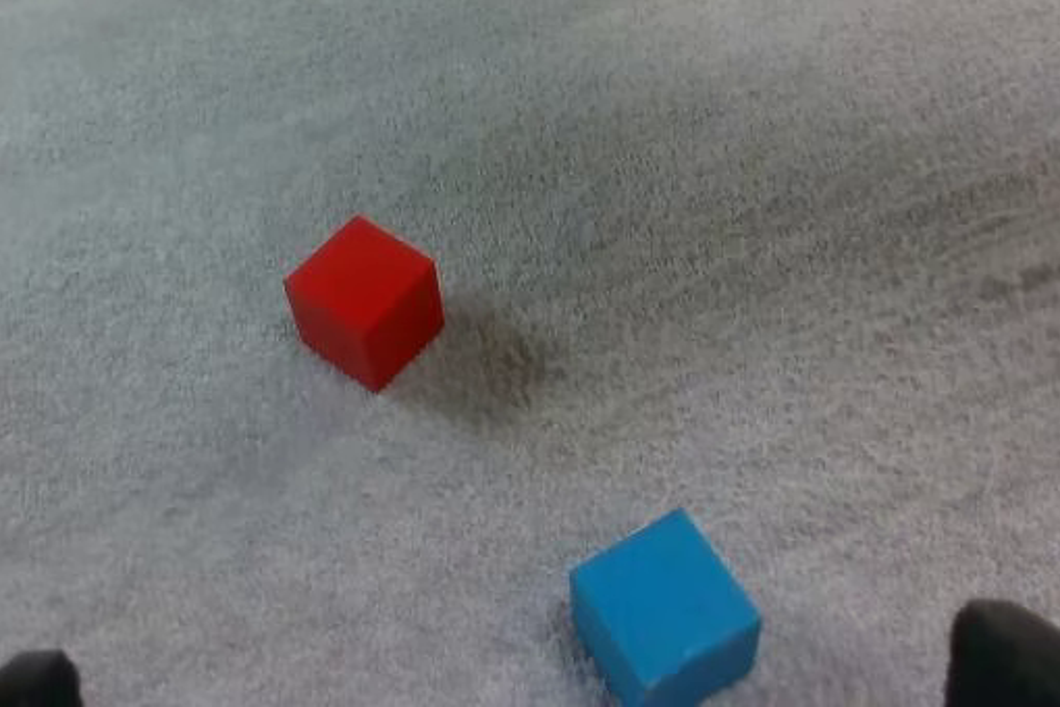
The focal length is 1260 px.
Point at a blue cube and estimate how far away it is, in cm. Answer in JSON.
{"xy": [661, 616], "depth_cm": 33.2}
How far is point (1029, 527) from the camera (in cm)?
37.8
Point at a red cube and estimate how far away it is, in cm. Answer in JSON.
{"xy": [364, 302], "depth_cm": 39.9}
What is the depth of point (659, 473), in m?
0.397
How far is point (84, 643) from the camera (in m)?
0.382
